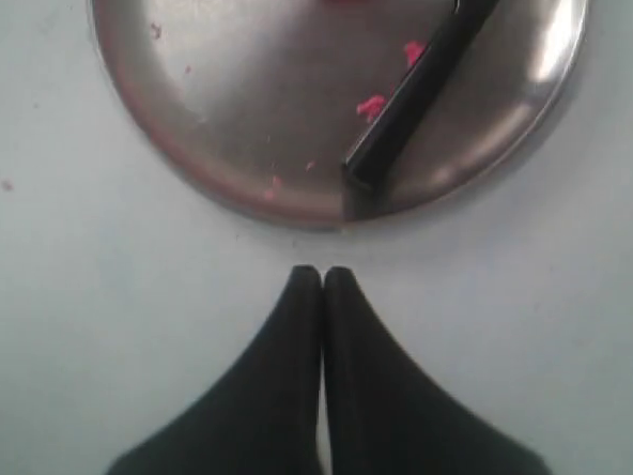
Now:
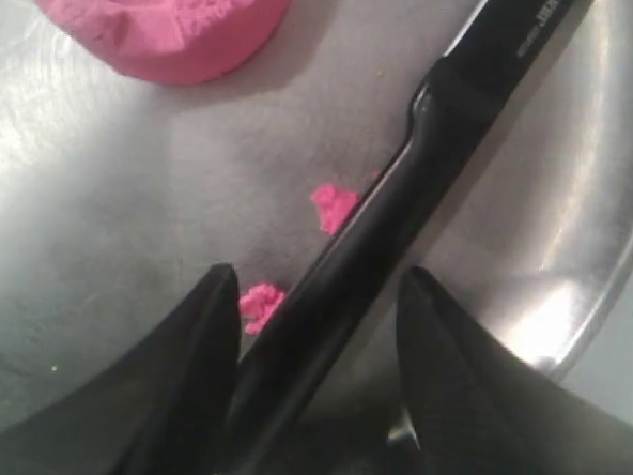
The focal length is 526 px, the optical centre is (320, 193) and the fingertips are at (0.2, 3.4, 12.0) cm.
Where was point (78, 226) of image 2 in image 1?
[280, 64]
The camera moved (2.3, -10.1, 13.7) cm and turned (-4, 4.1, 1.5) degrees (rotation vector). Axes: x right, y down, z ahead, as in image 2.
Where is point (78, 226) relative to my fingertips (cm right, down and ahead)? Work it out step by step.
In image 1: (280, 64)
Lens distortion: small
With the camera's turn undone = (280, 64) rotated by (4, -4.1, -1.5) degrees = (237, 25)
Shift in y = 25 - 226 = -201 px
Pixels from centre = 25 - 193 = -168 px
Depth = (focal length · move down - pixels from centre · move ahead) / shift = (526 · (-10.1) - (-168) · 13.7) / (-201) = (-5312.6 - (-2301.6)) / (-201) = -3011 / (-201) = 15.0 cm
Right of the camera = (x - centre x) · depth / focal length = (78 - 320) · 15.0 / 526 = -6.9 cm
Down from the camera = (y - centre y) · depth / focal length = (226 - 193) · 15.0 / 526 = 0.9 cm
From the fingertips = (right, down, depth) - fingertips = (-6.9, 0.9, 15.0) - (0.2, 3.4, 12.0) = (-7.1, -2.5, 3.0) cm
Between the fingers? no
